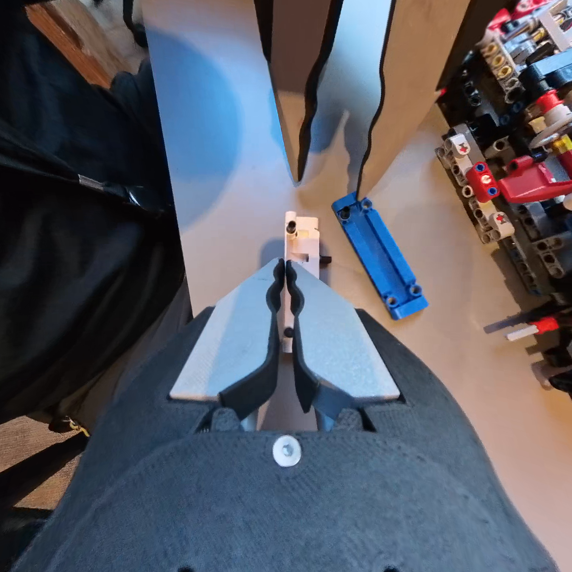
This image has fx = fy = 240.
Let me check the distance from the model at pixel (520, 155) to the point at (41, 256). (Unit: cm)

Best guess: 31 cm.

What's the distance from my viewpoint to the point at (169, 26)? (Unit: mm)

It's 205 mm away.

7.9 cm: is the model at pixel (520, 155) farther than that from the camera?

yep

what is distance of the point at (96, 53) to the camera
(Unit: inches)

It's roughly 28 in from the lens.

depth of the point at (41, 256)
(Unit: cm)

Somewhere near 16 cm.

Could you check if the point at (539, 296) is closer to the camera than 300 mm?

yep

